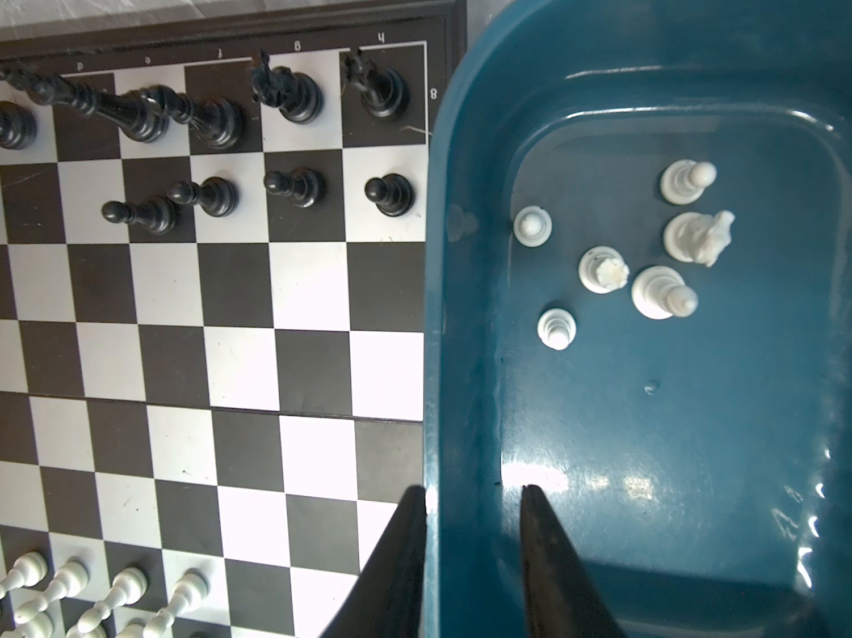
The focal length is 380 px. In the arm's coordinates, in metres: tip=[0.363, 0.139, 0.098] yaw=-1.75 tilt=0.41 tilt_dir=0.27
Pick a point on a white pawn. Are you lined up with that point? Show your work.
White pawn: pixel (687, 178)
Going straight down, the gripper lands at: (500, 389)
Error right in the image ≈ 0.069 m
Error up in the image ≈ 0.082 m
Image right, in the arm's axes = (cos(yaw), sin(yaw)) = (cos(-1.75), sin(-1.75)) = (-0.178, -0.984)
Image up, in the arm's axes = (-sin(yaw), cos(yaw)) = (0.984, -0.178)
Move = error right × image right + error up × image up = 0.069 × (-0.178, -0.984) + 0.082 × (0.984, -0.178) = (0.068, -0.082) m
New position = tip + move = (0.363, 0.139) + (0.068, -0.082) = (0.431, 0.057) m
Length of the move = √(0.068² + (-0.082)²) = 0.107 m
Lined up (within 0.02 m)? 0.107 ≥ 0.02, so no
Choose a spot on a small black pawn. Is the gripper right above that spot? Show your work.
Small black pawn: pixel (388, 190)
Going straight down, the gripper lands at: (500, 389)
Error right in the image ≈ -0.036 m
Error up in the image ≈ 0.078 m
Image right, in the arm's axes = (cos(yaw), sin(yaw)) = (cos(-1.75), sin(-1.75)) = (-0.178, -0.984)
Image up, in the arm's axes = (-sin(yaw), cos(yaw)) = (0.984, -0.178)
Move = error right × image right + error up × image up = -0.036 × (-0.178, -0.984) + 0.078 × (0.984, -0.178) = (0.083, 0.022) m
New position = tip + move = (0.363, 0.139) + (0.083, 0.022) = (0.446, 0.161) m
Length of the move = √(0.083² + 0.022²) = 0.086 m
Lined up (within 0.02 m)? 0.086 ≥ 0.02, so no
